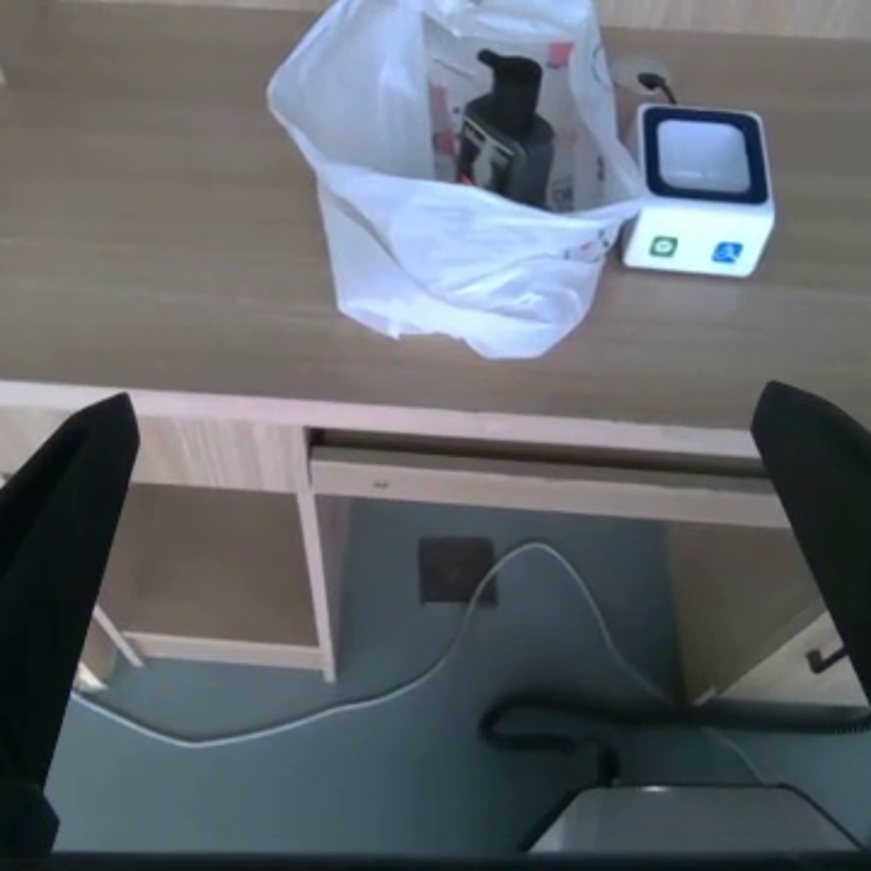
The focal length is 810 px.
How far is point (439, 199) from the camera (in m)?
0.468
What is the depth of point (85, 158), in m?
0.643
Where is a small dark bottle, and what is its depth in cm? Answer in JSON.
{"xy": [504, 136], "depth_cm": 50.7}
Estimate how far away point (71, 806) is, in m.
1.021
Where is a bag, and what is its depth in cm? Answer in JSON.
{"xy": [460, 264], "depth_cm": 47.9}
